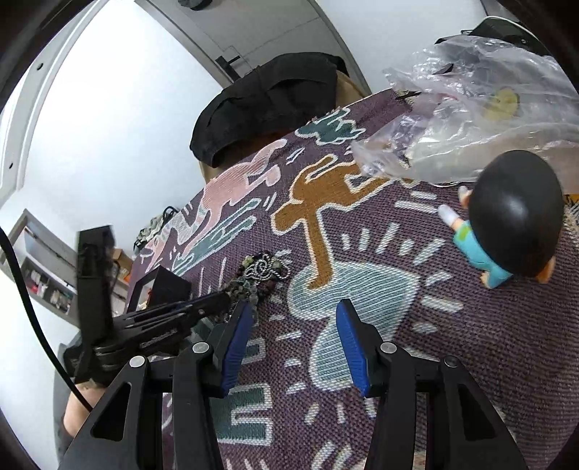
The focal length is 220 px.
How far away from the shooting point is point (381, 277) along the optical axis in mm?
163

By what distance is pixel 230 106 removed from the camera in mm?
512

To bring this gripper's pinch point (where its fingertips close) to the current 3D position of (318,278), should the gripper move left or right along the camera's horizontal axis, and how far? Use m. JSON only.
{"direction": "right", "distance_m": 0.022}

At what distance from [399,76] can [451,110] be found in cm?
11.5

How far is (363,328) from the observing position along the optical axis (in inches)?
3.54

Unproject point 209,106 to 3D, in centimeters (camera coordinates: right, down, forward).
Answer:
(-26.1, -44.7, 55.9)

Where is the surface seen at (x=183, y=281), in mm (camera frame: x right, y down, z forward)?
(-163, 49, 302)

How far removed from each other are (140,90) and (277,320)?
183.2 cm

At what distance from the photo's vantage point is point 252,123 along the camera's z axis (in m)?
0.533

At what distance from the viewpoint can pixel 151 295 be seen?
246 millimetres

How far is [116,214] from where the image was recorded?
5.628 ft

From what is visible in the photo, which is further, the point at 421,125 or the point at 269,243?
the point at 269,243

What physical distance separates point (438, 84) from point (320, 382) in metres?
0.297

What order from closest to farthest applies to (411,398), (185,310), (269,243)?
1. (411,398)
2. (185,310)
3. (269,243)

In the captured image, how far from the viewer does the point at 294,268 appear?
0.718 feet

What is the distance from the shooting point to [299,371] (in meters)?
0.157

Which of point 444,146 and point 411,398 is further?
point 444,146

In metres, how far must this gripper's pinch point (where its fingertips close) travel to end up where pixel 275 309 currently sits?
0.080

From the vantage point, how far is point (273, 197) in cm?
31.3

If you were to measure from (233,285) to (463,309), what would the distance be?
218 mm

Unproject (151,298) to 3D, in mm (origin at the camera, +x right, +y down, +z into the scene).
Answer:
(-185, 64, 244)

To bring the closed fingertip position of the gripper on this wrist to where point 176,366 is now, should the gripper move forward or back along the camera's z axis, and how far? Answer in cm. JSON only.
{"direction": "back", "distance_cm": 6.7}

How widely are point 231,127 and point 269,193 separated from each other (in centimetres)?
33.4

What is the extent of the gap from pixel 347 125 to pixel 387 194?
0.582 ft

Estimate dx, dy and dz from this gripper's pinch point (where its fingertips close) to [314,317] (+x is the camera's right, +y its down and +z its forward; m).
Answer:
(0.017, 0.020, 0.048)

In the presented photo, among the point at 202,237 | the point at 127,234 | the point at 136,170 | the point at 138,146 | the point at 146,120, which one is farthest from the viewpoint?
the point at 127,234

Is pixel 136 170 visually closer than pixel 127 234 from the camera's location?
Yes
